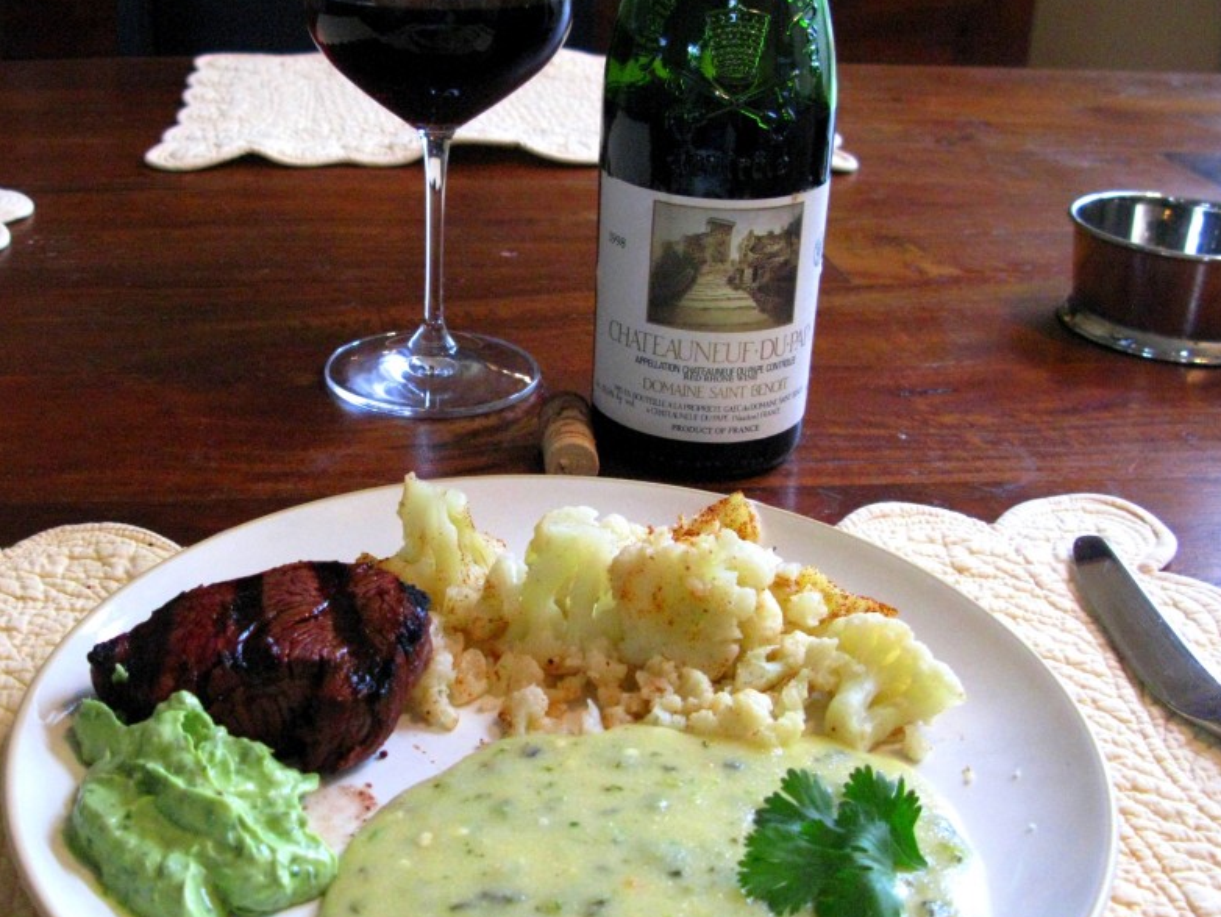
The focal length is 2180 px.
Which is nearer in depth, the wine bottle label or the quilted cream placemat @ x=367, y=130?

The wine bottle label is the nearer one.

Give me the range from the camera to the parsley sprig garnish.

About 0.558 m from the camera.

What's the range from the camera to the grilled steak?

Approximately 0.605 m.

